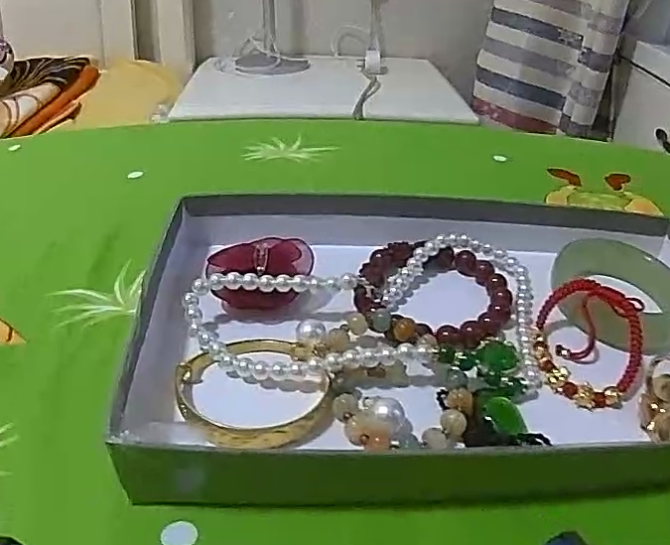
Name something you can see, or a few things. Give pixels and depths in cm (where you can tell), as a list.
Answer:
- shallow grey tray (429, 478): 19.1 cm
- jade bangle (622, 293)
- dark red bead bracelet (449, 293)
- gold bangle (255, 417)
- pearl necklace (260, 323)
- white nightstand (320, 89): 109.4 cm

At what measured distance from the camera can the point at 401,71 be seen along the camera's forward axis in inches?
48.19

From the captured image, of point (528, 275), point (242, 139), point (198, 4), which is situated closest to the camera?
point (528, 275)

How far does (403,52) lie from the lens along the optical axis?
1.337 metres

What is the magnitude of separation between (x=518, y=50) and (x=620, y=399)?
92.1 cm

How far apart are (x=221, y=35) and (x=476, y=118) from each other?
24.21 inches

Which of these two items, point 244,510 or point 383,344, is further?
point 383,344

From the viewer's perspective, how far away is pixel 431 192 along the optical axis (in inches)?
16.00

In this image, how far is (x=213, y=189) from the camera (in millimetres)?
396

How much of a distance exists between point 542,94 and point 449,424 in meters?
0.941

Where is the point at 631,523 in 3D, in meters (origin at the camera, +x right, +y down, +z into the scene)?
(0.113, 0.088, 0.195)

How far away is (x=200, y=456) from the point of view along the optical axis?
0.588ft

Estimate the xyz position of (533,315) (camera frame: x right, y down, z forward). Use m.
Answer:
(0.098, 0.019, 0.293)

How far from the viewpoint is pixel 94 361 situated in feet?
0.829

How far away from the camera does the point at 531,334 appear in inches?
10.58

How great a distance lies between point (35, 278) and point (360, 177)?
0.222 meters

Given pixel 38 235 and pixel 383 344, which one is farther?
pixel 38 235

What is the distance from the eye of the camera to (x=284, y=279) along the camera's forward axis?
0.266m
